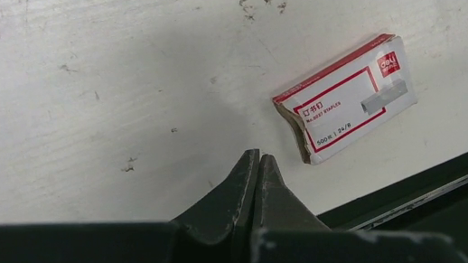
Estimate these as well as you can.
1. Length of the small red-and-white box at (334, 107) (longest side)? Roughly is fine.
65 millimeters
2. distance camera the small red-and-white box at (334, 107)
Roughly is fine.
171 millimeters
3. Looking at the picture, what's the actual width of the small red-and-white box at (334, 107)? Roughly is fine.
39 millimeters
